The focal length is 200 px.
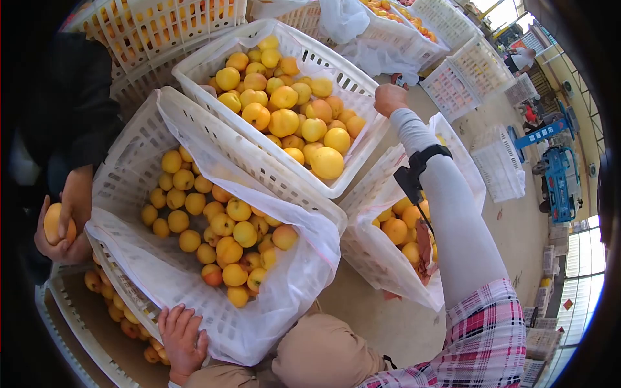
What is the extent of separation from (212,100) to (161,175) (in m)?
0.318

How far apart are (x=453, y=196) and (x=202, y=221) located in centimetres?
65.8

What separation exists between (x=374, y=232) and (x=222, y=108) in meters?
0.377

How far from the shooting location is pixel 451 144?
1.794 feet

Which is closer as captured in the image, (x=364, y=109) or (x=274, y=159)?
(x=274, y=159)

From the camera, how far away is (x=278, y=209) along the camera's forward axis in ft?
1.125

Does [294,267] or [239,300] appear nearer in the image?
[294,267]

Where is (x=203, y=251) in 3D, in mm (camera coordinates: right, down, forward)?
(-305, 148, 490)

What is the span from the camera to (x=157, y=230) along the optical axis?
46.1 cm

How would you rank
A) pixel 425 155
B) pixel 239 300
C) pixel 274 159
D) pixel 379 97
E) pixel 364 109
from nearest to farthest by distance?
pixel 425 155, pixel 274 159, pixel 379 97, pixel 239 300, pixel 364 109

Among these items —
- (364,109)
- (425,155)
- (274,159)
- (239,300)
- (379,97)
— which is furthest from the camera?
(364,109)

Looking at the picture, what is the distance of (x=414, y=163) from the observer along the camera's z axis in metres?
0.282

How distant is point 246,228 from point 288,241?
114 millimetres

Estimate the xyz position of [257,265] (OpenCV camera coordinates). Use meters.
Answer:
(-0.149, 0.180, 0.512)

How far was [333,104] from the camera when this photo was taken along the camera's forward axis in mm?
513

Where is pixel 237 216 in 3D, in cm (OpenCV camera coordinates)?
(-18.9, 4.3, 48.6)

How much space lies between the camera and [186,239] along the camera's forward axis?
0.477 metres

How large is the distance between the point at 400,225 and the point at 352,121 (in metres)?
0.302

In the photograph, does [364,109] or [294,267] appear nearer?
[294,267]

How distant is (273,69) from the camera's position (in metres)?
0.542

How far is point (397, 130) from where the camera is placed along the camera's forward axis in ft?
1.071

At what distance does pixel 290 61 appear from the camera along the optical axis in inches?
19.18

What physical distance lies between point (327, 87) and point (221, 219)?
46.7 cm
